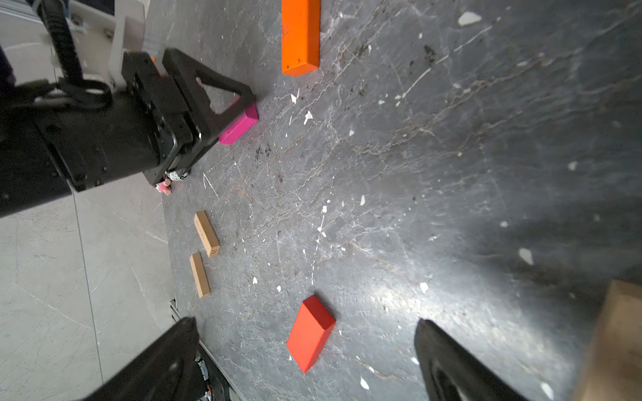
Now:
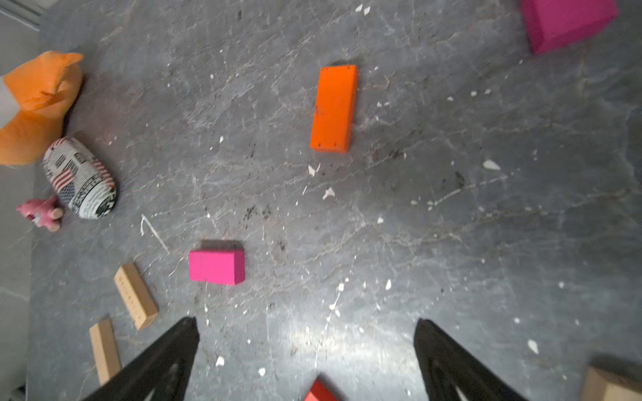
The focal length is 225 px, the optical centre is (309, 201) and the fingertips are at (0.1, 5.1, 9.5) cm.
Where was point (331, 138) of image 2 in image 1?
[295, 55]
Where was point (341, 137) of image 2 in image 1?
[304, 50]
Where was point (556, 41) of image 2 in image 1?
out of view
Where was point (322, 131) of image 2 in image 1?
[288, 51]
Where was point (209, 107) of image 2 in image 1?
[224, 67]
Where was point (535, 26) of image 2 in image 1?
out of view
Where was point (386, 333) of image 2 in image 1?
[363, 250]
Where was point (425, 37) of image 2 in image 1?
out of view
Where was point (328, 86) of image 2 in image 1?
[289, 1]
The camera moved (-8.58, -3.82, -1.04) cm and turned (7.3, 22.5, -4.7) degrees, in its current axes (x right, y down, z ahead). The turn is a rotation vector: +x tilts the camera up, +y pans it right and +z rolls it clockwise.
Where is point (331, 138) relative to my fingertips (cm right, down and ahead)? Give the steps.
In image 1: (295, 55)
Lens distortion: small
With the camera's turn undone = (295, 55) rotated by (-7.3, -22.5, 4.7) degrees = (216, 77)
Disparity in x = 216 - 331 = -115 px
Pixels from centre = 216 - 309 = -93 px
Depth = (focal length * move right - pixels from centre * move ahead) / disparity = (225 * (-8.58) - (-93) * (-1.04)) / (-115) = (-1930.5 - 96.72) / (-115) = -2027.22 / (-115) = 17.6 cm
Right of the camera ~ 1.7 cm
Down from the camera ~ -4.6 cm
Offset = (right, down, depth) - fingertips = (1.7, -4.6, 17.6) - (0.1, 5.1, 9.5) = (1.6, -9.7, 8.1) cm
Would the fingertips close on that exact spot? no
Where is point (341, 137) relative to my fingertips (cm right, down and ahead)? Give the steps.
In image 1: (304, 50)
Lens distortion: small
With the camera's turn undone = (304, 50) rotated by (-7.3, -22.5, 4.7) degrees = (226, 76)
Disparity in x = 226 - 341 = -115 px
Pixels from centre = 226 - 309 = -83 px
Depth = (focal length * move right - pixels from centre * move ahead) / disparity = (225 * (-8.58) - (-83) * (-1.04)) / (-115) = (-1930.5 - 86.32) / (-115) = -2016.82 / (-115) = 17.5 cm
Right of the camera ~ 2.5 cm
Down from the camera ~ -4.7 cm
Offset = (right, down, depth) - fingertips = (2.5, -4.7, 17.5) - (0.1, 5.1, 9.5) = (2.4, -9.8, 8.0) cm
Would the fingertips close on that exact spot? no
